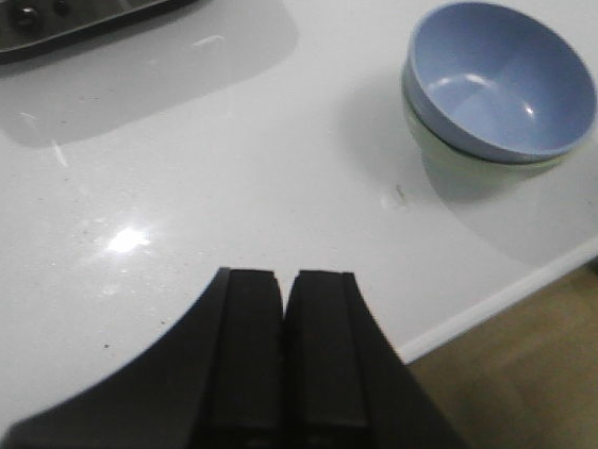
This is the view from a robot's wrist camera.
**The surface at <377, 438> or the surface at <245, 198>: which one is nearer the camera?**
The surface at <377, 438>

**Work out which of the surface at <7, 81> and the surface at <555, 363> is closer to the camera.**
The surface at <7, 81>

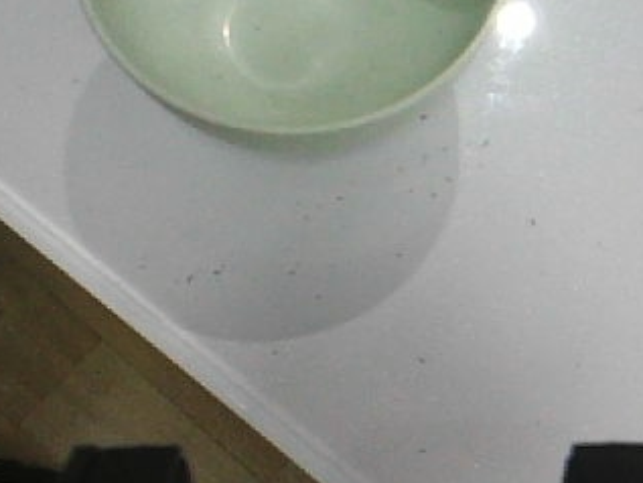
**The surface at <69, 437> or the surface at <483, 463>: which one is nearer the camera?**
The surface at <483, 463>

